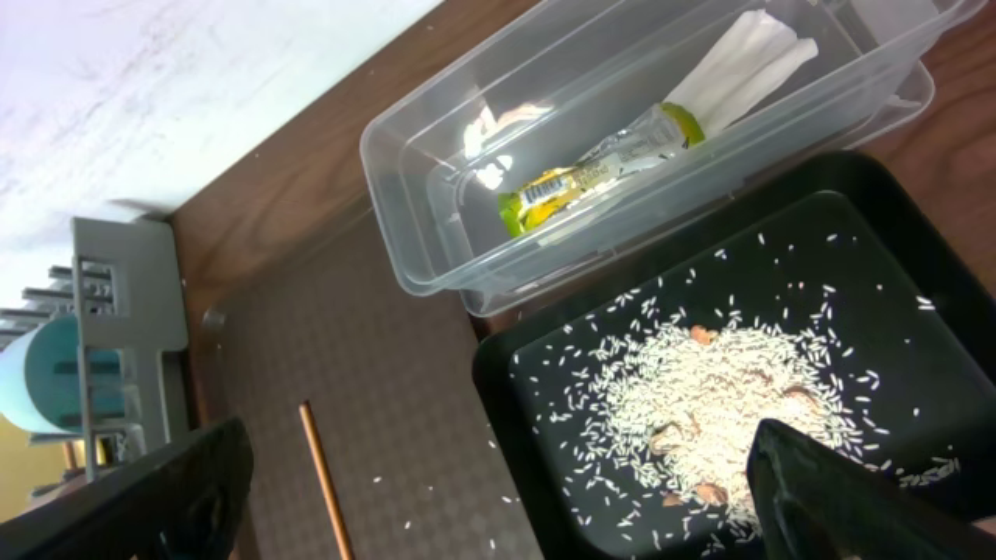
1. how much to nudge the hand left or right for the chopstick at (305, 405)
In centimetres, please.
left 17.2 cm
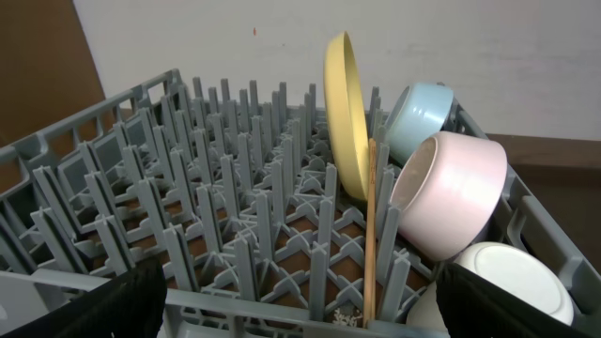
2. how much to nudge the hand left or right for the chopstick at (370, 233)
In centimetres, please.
right 6.2 cm
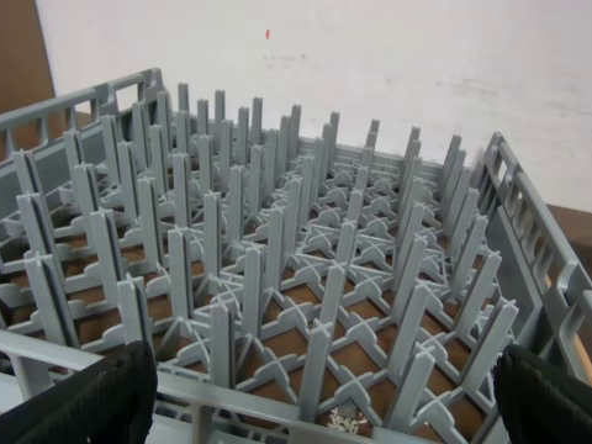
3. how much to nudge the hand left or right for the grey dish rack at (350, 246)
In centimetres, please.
right 2.1 cm
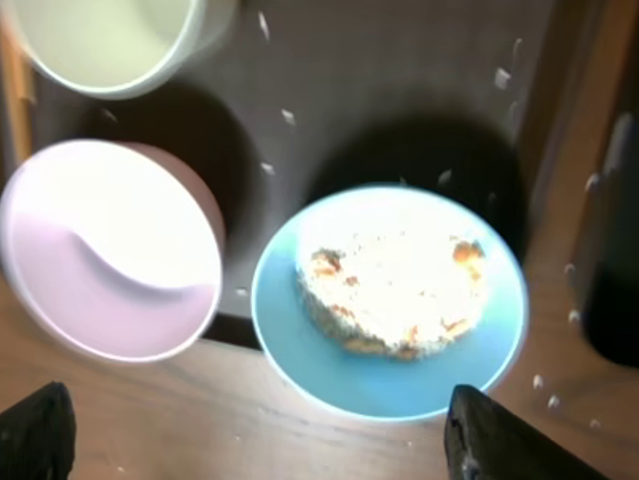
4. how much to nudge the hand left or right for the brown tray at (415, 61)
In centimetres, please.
right 7.2 cm
